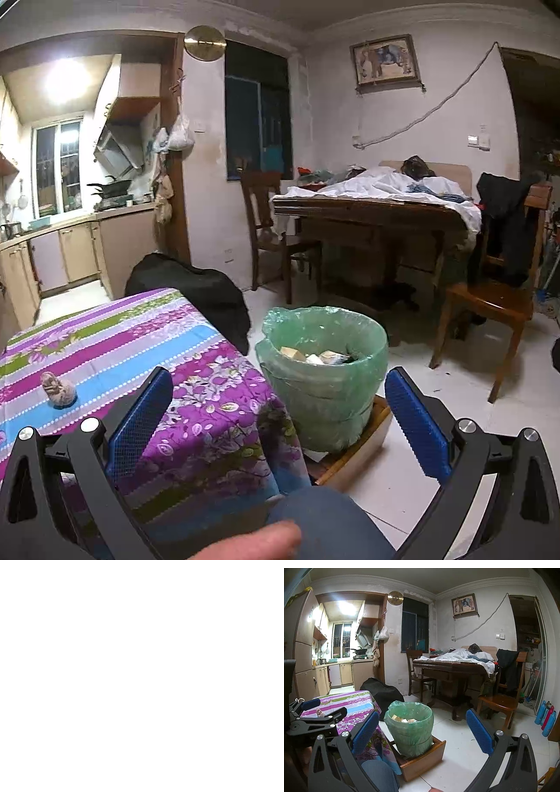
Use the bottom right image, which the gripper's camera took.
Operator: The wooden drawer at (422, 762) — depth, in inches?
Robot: Roughly 19.7in from the viewpoint.
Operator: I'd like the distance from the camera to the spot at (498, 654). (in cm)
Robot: Its depth is about 102.8cm.
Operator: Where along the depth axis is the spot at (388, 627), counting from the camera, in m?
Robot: About 1.678m from the camera.
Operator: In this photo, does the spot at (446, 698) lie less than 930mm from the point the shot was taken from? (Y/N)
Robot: N.
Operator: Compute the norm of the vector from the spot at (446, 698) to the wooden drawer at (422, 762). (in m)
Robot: Approximately 1.079m.
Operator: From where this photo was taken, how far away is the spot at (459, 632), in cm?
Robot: 195.0cm from the camera.
